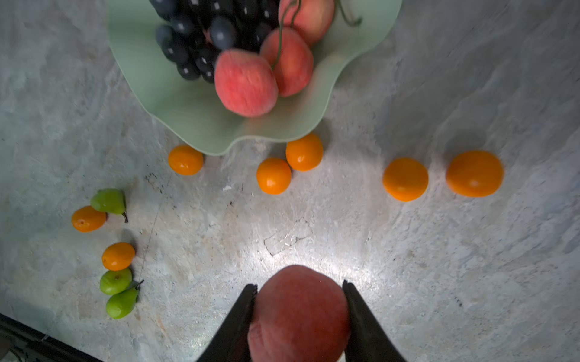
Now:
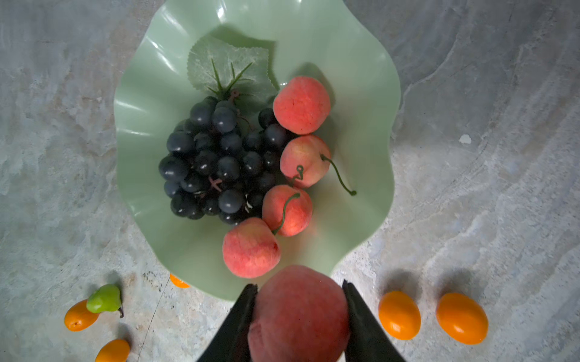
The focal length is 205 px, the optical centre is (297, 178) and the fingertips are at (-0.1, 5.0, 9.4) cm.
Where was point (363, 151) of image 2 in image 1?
out of view
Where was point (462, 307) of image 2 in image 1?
[476, 157]
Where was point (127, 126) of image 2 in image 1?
out of view
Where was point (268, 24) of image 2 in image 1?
out of view
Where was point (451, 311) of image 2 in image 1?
[465, 164]
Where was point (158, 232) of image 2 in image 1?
[153, 92]
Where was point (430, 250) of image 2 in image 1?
[442, 113]
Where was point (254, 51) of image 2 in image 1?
out of view
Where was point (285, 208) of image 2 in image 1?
[283, 37]
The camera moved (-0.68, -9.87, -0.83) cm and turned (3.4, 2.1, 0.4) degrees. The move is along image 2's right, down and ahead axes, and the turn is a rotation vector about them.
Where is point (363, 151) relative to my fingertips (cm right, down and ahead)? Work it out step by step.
Match in image 1: out of view, so can't triangulate
Estimated depth ≈ 13.7 cm
Right of the camera = (x - centre x) * depth / focal length = (363 - 297) * 13.7 / 205 = 4.4 cm
Down from the camera = (y - centre y) * depth / focal length = (151 - 178) * 13.7 / 205 = -1.8 cm
Offset = (right, down, depth) - fingertips = (4.4, -1.8, 13.7) - (-0.1, 5.0, 9.4) = (4.5, -6.8, 4.3) cm
Is that point where the fingertips would close? no
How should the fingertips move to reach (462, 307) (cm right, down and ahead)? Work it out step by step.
Match in image 1: (476, 157)
Lens distortion: small
Corrected for the turn = (476, 157) rotated by (-3.4, -2.1, -0.4) degrees = (462, 169)
Parallax in y = 169 - 307 = -138 px
Pixels from centre = 169 - 178 = -9 px
Depth = (focal length * move down - pixels from centre * move ahead) / parallax = (205 * (-9.87) - (-9) * (-0.83)) / (-138) = (-2023.35 - 7.47) / (-138) = -2030.82 / (-138) = 14.7 cm
Right of the camera ≈ 11.8 cm
Down from the camera ≈ 8.8 cm
Offset = (right, down, depth) - fingertips = (11.8, 8.8, 14.7) - (-0.1, 5.0, 9.4) = (11.9, 3.8, 5.3) cm
Is that point where the fingertips would close? no
